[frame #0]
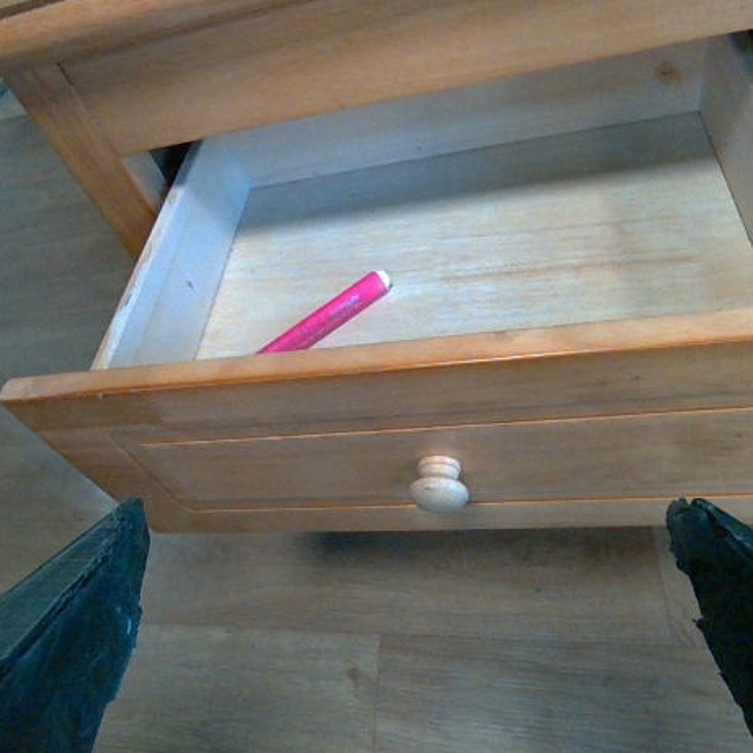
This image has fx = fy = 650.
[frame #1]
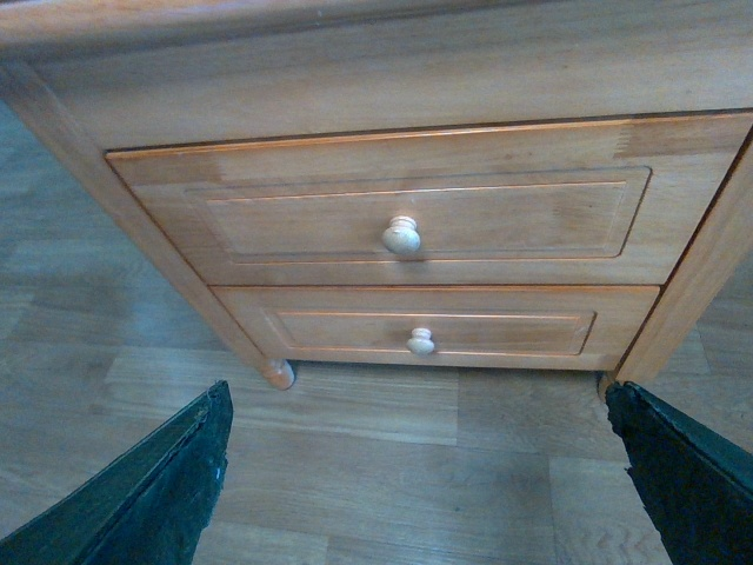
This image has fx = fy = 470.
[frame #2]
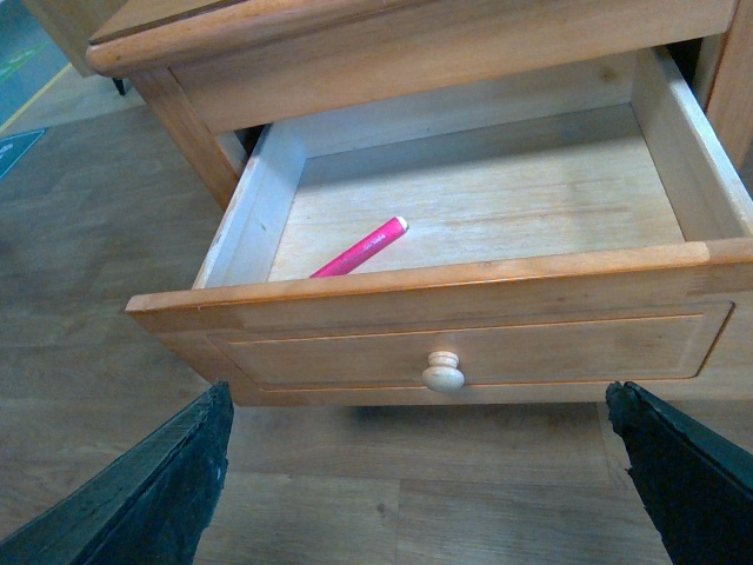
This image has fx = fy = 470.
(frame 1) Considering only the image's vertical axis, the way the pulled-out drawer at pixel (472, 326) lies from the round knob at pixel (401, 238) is down.
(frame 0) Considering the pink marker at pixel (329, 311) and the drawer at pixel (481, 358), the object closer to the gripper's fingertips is the drawer.
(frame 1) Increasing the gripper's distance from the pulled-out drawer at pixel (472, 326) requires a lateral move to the left.
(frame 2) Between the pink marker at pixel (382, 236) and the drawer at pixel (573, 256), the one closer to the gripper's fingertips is the drawer.
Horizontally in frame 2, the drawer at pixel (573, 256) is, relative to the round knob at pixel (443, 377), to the right.
